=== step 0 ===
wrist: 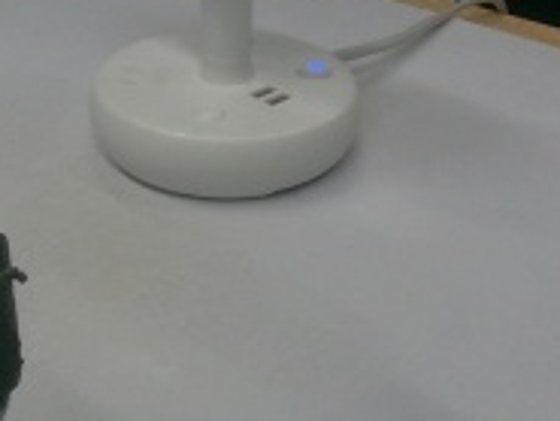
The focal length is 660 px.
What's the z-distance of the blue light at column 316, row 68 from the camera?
about 29.5 cm
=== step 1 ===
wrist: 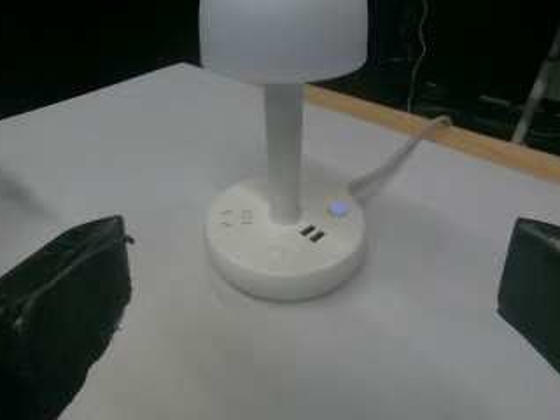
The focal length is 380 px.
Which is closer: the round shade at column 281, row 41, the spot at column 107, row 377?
the round shade at column 281, row 41
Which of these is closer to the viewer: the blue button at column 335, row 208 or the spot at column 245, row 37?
the spot at column 245, row 37
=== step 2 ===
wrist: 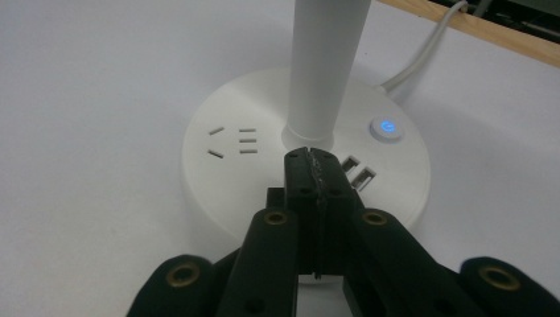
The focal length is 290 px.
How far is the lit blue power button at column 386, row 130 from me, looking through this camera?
about 13.7 cm
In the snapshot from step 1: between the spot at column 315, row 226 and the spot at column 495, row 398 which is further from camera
the spot at column 315, row 226
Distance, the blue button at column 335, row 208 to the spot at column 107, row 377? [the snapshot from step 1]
about 17.9 cm
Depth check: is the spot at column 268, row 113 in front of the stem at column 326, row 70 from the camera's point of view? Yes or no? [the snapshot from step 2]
no
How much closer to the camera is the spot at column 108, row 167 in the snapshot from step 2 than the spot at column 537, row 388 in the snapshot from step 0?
4.2 cm
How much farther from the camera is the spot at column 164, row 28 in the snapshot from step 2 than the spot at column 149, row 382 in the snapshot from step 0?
4.9 cm
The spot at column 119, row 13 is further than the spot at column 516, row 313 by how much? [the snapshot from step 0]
about 20.3 cm
